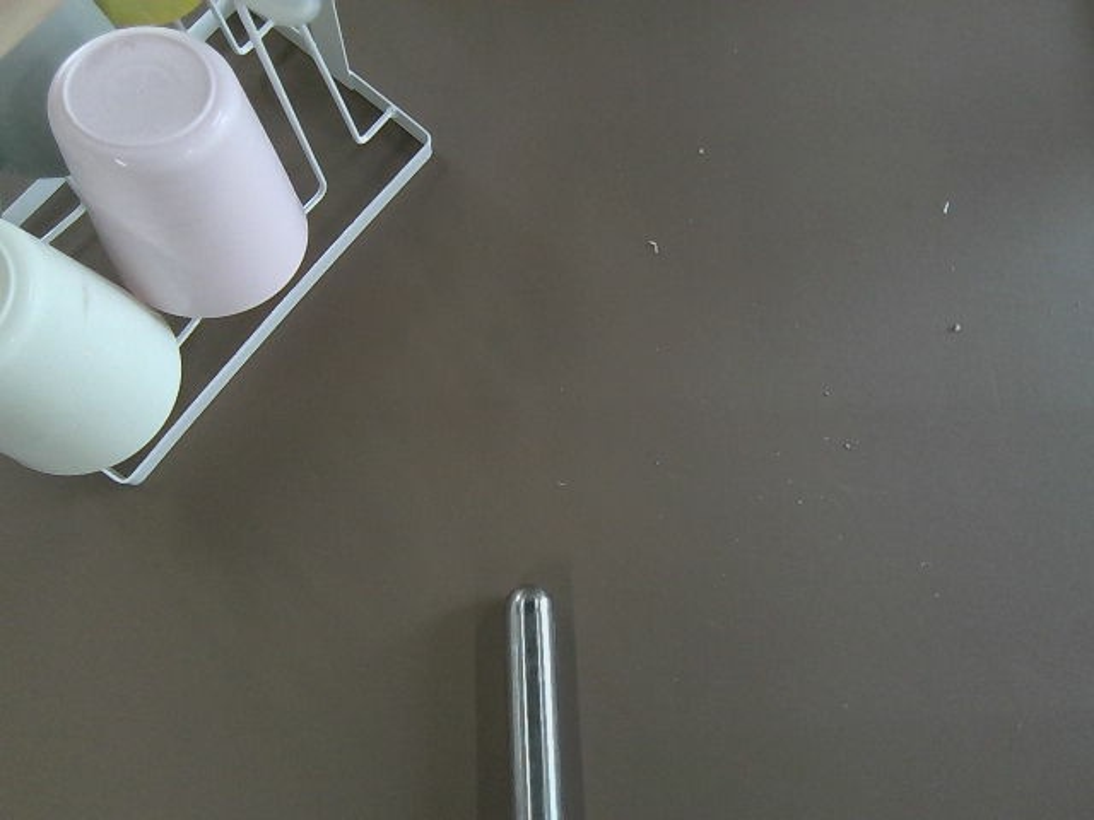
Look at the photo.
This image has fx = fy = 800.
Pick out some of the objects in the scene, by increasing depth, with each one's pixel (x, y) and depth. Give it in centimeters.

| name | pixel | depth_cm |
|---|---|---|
| white cup | [89, 374] | 25.7 |
| pink cup | [195, 209] | 26.0 |
| gray cup | [28, 147] | 29.5 |
| white wire rack | [322, 38] | 38.8 |

